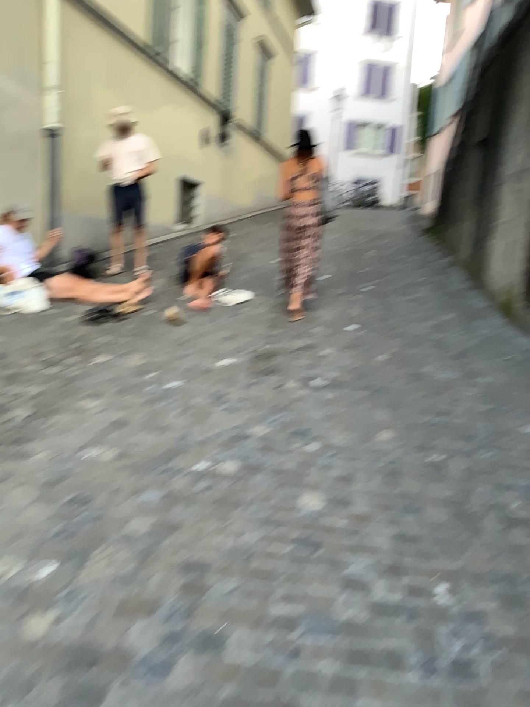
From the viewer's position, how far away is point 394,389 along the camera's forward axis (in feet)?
12.6

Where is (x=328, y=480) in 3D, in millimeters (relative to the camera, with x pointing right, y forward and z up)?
(284, 2584, -593)

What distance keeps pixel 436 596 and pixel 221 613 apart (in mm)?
716

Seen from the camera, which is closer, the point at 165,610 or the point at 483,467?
the point at 165,610

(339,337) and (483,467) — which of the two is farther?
(339,337)

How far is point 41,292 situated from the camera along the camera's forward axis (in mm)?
4914

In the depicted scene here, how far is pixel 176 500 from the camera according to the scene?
2311mm

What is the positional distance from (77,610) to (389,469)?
5.09 feet

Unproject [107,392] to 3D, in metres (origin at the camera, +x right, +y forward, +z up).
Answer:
(-0.88, 3.29, -0.26)

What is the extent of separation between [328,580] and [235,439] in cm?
106

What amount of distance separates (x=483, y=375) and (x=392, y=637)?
2654mm

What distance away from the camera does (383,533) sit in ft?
7.39

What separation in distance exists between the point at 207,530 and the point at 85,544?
42cm

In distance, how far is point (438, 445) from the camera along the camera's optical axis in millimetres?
3041

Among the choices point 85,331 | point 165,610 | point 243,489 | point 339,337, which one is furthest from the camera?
point 339,337

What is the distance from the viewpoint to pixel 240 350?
425 centimetres

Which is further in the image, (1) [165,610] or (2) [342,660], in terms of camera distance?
(1) [165,610]

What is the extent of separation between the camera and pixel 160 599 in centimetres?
178

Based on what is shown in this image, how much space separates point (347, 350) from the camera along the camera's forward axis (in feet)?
15.1

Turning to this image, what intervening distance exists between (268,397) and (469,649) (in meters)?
1.95

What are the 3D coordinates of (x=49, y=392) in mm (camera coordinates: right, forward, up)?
(-1172, 3209, -254)

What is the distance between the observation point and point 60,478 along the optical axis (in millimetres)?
2387

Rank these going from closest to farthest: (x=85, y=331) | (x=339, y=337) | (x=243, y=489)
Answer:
1. (x=243, y=489)
2. (x=85, y=331)
3. (x=339, y=337)
